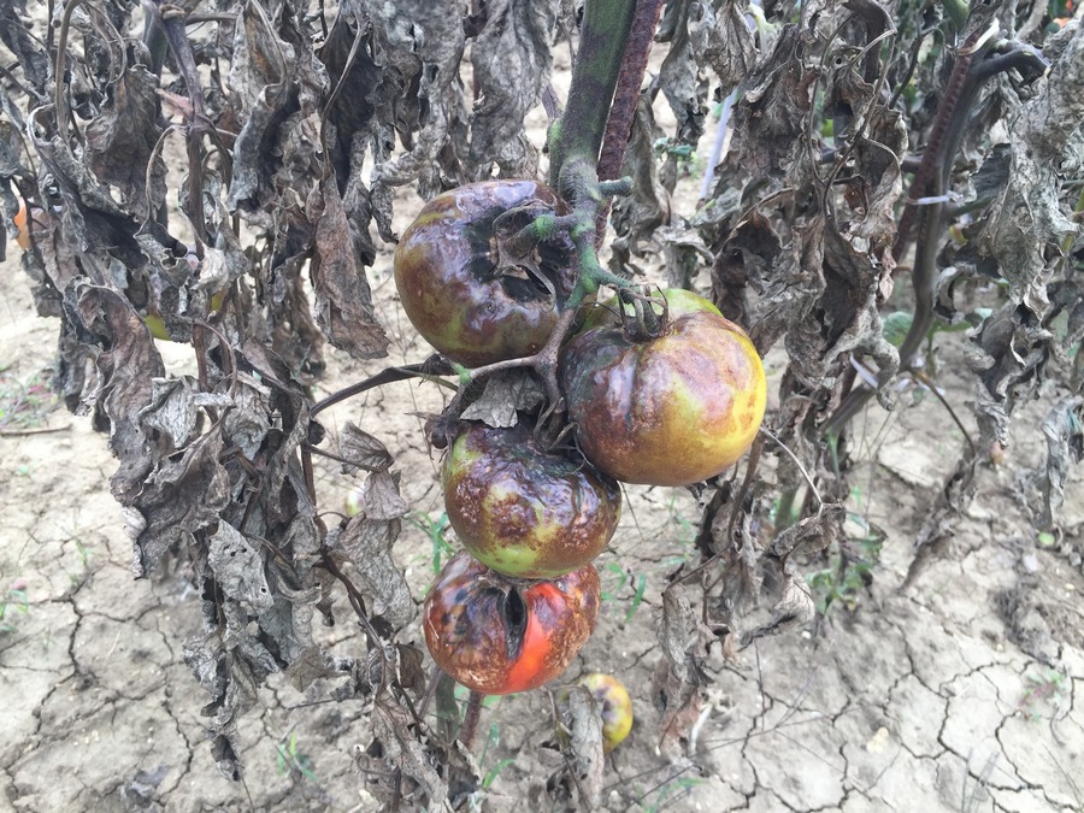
Query: What's nearer the camera in this picture, the withered leaf located at 119,378 or the tomato fruit located at 664,398?
Result: The tomato fruit
Query: What's nearer the camera in this picture, the tomato cluster or the wilted leaf located at 342,280?
Result: The tomato cluster
Query: The tomato fruit located at 664,398 less wide than 10 cm?
Result: Yep
Query: Figure out the length of the tomato cluster. Use cm.
Result: ~15.9 cm
Query: how long the wilted leaf located at 342,280 is? Use cm.
Result: ~6.7 cm
Query: Okay, and how long is the withered leaf located at 119,378? Use cm.
Result: ~8.5 cm
Query: I'm wondering how far the tomato cluster located at 535,484 is from the withered leaf located at 119,378. Use cm.
Result: ~18.6 cm
